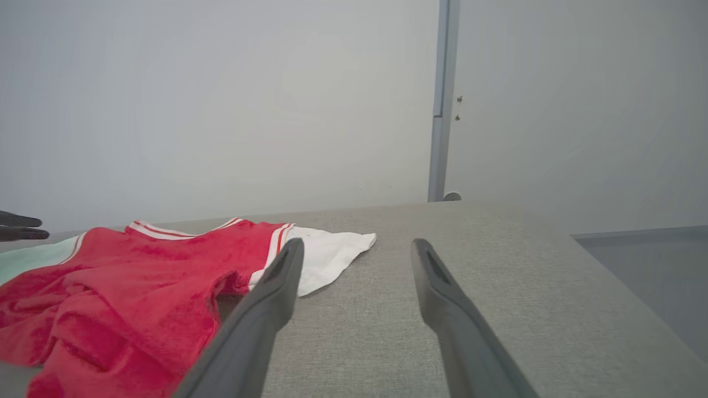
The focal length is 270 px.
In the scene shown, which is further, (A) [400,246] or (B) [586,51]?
(B) [586,51]

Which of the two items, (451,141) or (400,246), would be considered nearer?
(400,246)

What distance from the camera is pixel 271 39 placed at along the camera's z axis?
45.4cm

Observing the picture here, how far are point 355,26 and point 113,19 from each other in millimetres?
394

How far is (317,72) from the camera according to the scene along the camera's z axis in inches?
19.04

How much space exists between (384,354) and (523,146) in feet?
1.76

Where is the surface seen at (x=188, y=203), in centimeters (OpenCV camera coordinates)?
(-36.1, 1.1, 59.8)

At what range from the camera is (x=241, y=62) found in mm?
468

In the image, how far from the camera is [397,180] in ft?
1.95

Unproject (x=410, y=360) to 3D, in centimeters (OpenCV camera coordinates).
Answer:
(4.4, 12.2, 20.3)

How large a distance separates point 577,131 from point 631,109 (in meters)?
0.12

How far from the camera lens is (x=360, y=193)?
605 mm

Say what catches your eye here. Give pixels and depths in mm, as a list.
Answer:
- grey upright post [443,99]: 520 mm

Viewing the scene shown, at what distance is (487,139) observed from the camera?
55.6cm

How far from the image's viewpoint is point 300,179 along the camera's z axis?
1.911ft

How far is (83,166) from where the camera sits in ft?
1.80

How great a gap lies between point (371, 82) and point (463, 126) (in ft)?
0.67

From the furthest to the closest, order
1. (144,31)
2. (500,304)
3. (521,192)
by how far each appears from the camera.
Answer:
(521,192), (144,31), (500,304)
